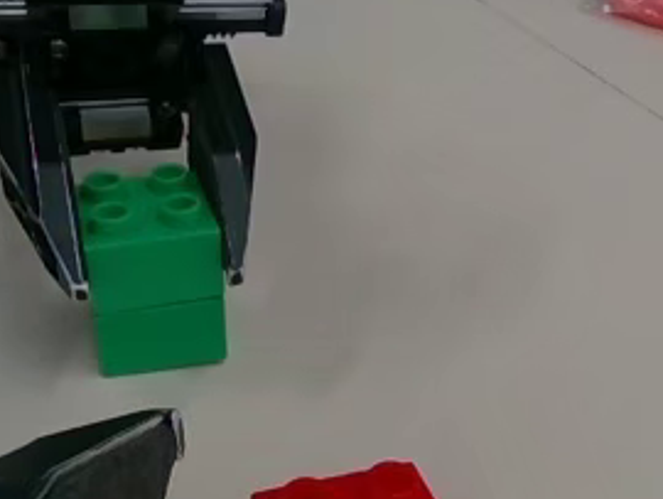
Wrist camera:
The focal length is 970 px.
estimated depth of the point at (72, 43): 10.3 in
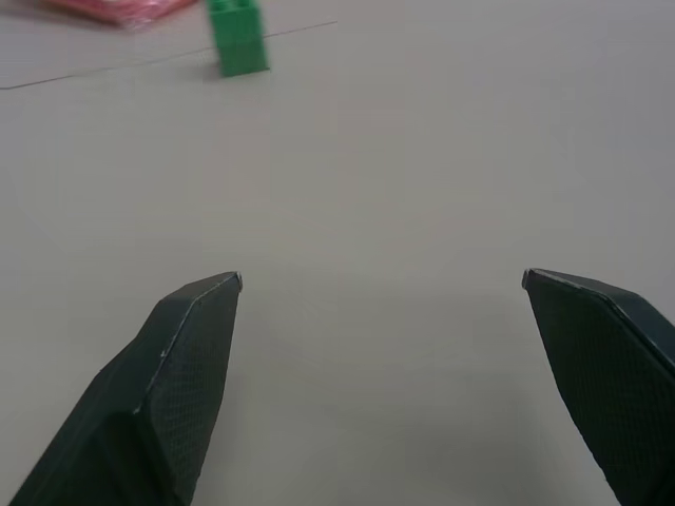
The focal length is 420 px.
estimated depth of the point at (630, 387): 2.6 in
